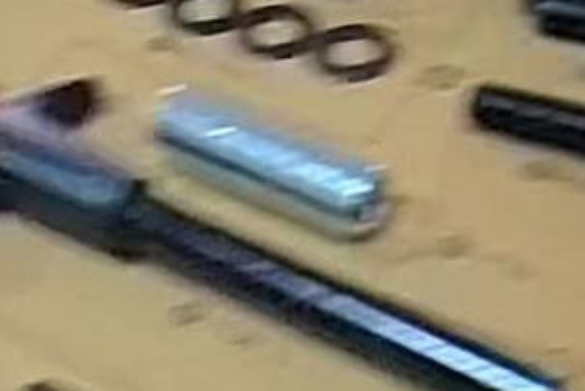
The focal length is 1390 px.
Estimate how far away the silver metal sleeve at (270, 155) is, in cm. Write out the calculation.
Edge pixels: (151, 116), (387, 217)
Physical size ≈ 5.2 cm
Size in pixels = sqrt((387 - 151)^2 + (217 - 116)^2) = 257 px
Depth = focal length * physical size / size in pixels = 1390 * 5.2 / 257 = 28.1 cm
